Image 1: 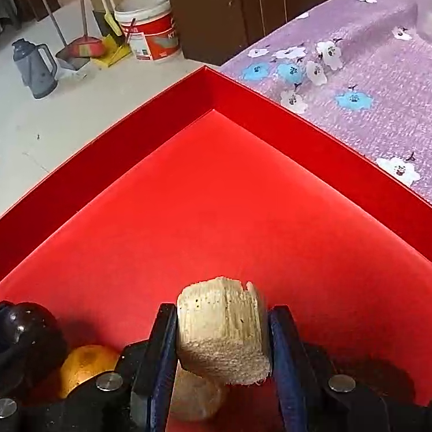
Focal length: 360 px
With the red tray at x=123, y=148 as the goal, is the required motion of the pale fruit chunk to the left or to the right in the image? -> left
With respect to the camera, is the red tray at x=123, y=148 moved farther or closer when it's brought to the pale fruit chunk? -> closer
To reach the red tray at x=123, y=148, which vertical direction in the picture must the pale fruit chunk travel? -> up
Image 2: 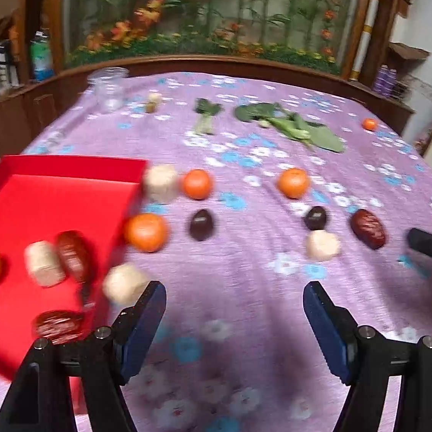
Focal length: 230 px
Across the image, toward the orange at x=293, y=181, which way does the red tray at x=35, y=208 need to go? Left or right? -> right
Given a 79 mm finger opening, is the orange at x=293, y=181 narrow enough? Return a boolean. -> True
